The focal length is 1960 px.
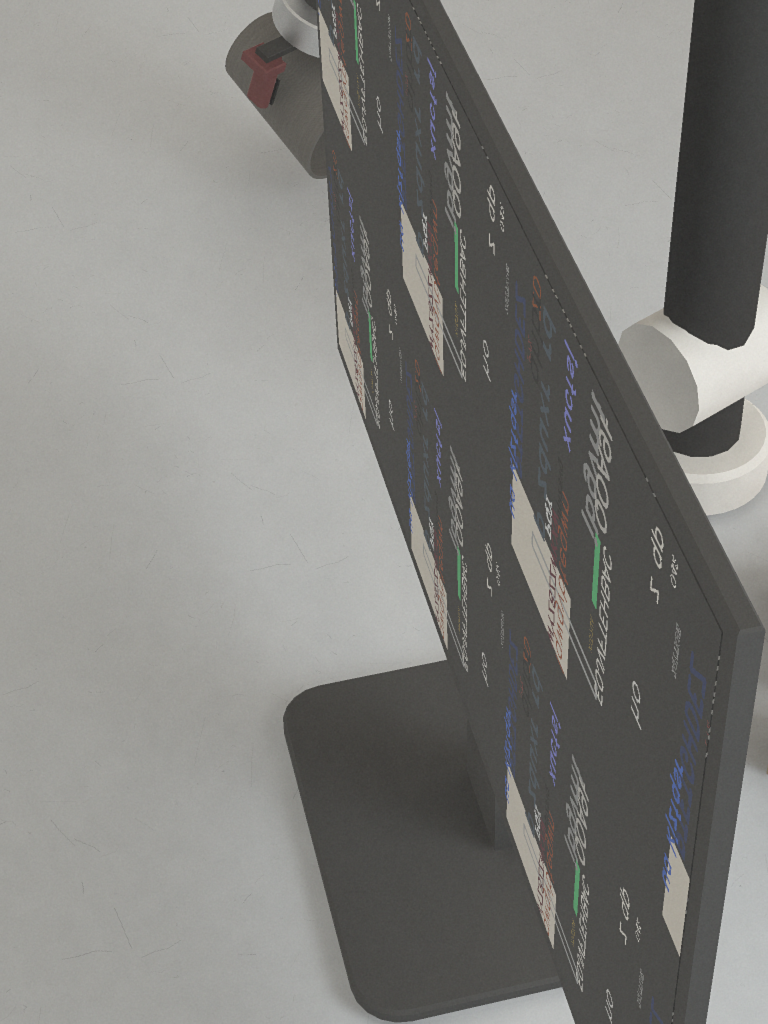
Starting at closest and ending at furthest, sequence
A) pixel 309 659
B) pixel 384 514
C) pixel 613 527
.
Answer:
pixel 613 527, pixel 309 659, pixel 384 514

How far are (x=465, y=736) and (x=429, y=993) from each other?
0.538 feet

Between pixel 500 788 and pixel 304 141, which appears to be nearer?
pixel 500 788

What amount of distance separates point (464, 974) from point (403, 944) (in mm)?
35

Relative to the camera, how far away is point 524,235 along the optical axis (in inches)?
26.66

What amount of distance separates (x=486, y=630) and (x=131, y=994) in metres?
0.28

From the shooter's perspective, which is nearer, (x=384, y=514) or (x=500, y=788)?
(x=500, y=788)

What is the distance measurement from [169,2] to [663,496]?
48.37 inches

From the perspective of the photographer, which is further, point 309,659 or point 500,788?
point 309,659

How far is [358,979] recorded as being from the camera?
975 millimetres

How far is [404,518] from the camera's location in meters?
1.05

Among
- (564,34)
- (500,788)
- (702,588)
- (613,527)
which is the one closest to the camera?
(702,588)

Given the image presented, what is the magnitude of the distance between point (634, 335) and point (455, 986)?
16.02 inches

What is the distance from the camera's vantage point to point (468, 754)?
1.05m

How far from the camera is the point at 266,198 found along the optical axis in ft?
4.85

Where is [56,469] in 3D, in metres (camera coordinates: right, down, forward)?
(-0.211, -0.027, 1.267)

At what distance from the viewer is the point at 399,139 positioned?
0.87 meters

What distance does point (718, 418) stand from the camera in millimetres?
1184

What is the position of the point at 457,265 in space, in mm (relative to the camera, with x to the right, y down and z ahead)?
(30, -100, 796)

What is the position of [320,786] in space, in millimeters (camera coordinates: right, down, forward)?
(-34, 148, 1063)

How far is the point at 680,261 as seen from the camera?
1.11 metres

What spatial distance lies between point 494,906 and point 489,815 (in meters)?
0.05

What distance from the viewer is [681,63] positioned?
1.59 m
